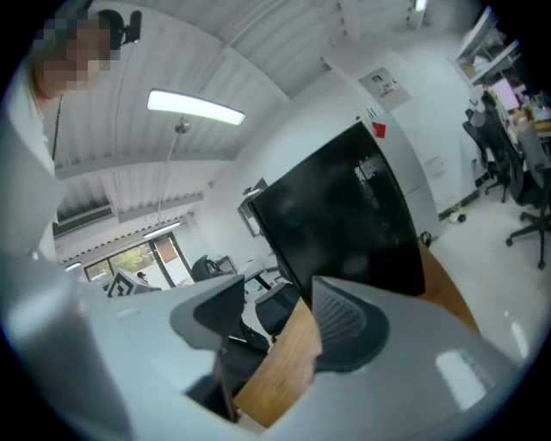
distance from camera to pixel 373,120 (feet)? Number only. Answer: 3.1
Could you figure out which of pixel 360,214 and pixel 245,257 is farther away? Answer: pixel 245,257
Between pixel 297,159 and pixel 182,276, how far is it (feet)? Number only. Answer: 16.2
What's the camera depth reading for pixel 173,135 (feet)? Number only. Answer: 4.8
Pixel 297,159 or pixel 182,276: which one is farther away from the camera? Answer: pixel 182,276
